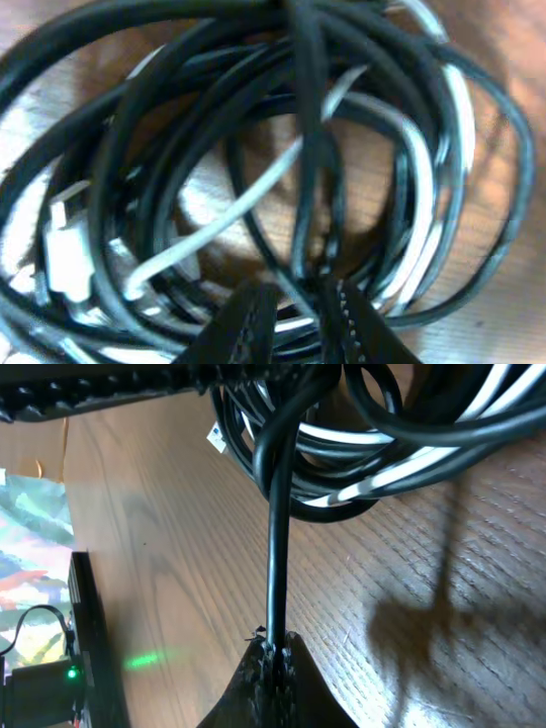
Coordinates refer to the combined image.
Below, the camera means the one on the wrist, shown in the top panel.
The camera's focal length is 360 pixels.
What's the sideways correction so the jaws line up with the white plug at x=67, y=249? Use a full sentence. Taken left-right from the claw, the white plug at x=67, y=249 is located 54 mm left.
